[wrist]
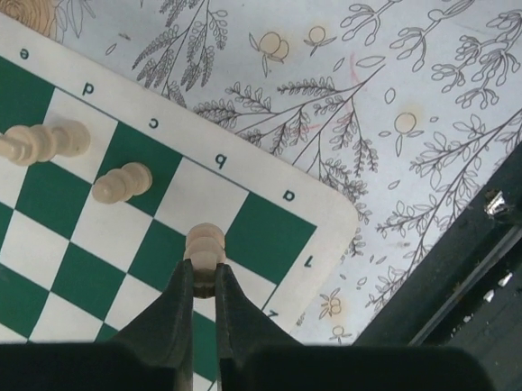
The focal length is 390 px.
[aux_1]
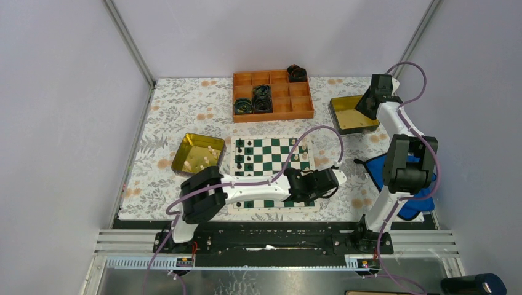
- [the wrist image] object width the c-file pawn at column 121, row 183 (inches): 0.6
